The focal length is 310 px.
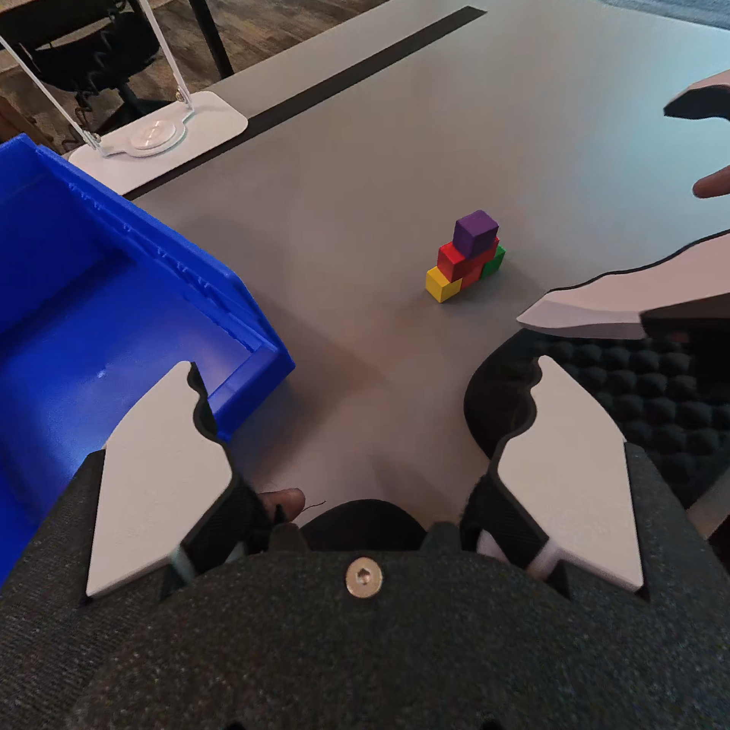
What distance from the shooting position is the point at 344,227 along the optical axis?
0.993ft

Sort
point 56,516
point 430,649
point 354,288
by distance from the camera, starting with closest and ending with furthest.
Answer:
point 430,649 → point 56,516 → point 354,288

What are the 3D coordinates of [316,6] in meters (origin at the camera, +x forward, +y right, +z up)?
(2.422, -0.383, 2.834)

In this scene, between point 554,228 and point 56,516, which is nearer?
point 56,516

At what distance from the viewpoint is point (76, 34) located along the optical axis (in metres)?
1.624

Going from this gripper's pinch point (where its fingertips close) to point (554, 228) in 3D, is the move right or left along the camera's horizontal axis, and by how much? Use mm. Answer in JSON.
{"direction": "right", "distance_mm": 167}

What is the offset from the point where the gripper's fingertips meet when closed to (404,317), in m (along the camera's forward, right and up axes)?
(0.104, 0.032, 0.030)

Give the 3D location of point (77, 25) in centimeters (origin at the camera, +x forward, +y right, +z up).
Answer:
(125.8, -118.2, 139.5)

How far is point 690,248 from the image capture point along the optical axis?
11.3 cm

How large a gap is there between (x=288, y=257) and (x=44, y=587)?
281 millimetres

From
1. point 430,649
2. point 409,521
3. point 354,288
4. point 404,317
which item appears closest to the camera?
point 430,649

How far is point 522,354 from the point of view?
20.2 centimetres

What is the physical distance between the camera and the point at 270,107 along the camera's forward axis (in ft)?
1.400

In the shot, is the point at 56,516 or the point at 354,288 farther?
the point at 354,288

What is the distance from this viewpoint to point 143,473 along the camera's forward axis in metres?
0.072

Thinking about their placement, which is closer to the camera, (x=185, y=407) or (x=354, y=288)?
(x=185, y=407)

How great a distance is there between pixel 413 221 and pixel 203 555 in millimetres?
302

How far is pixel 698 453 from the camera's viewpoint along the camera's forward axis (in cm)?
16.4

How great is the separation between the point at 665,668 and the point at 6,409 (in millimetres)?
397

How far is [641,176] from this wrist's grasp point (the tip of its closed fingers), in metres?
0.335

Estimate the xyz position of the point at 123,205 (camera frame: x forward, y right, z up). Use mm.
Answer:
(188, -148, 98)

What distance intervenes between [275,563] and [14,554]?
25.1 cm

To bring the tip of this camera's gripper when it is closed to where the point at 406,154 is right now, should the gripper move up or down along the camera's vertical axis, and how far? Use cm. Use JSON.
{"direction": "up", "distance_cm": 22.6}

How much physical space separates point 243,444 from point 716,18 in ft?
9.736

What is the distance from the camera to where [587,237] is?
25.9 cm

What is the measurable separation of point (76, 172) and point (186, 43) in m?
3.531

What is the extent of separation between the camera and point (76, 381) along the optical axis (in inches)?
10.10
